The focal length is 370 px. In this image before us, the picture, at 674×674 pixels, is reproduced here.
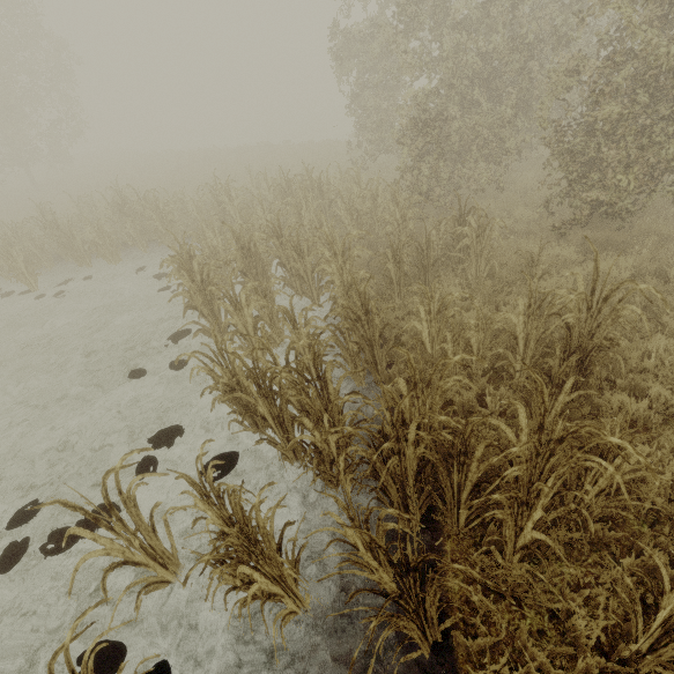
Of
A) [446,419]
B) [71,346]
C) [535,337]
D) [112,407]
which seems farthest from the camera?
[71,346]

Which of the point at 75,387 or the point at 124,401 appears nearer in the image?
the point at 124,401

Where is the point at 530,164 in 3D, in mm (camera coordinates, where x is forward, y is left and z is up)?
(12393, -6352, 5653)

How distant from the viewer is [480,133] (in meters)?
9.23

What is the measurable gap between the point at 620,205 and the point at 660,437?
17.0 ft

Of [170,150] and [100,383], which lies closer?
[100,383]

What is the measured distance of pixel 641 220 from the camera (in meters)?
7.84

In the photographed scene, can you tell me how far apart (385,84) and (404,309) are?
1091 cm

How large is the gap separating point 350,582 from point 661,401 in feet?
13.8

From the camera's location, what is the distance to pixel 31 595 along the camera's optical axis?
13.9ft

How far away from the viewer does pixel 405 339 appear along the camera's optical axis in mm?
6221

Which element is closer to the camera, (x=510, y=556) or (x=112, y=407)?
(x=510, y=556)

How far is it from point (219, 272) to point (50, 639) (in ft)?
23.6

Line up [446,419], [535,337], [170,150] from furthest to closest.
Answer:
[170,150], [535,337], [446,419]

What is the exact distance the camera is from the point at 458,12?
8.59 meters

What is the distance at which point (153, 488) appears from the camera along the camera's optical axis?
5.18 metres

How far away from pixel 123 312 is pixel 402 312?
291 inches

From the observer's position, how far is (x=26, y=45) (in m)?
21.4

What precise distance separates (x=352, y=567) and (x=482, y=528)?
1408mm

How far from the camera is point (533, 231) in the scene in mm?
9002

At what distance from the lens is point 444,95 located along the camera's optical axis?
10.4 m

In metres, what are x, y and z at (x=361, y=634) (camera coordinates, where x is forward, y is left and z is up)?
(3.29, -0.22, -2.70)

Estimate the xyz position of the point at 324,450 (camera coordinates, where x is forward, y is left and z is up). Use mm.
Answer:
(3974, 139, -1232)
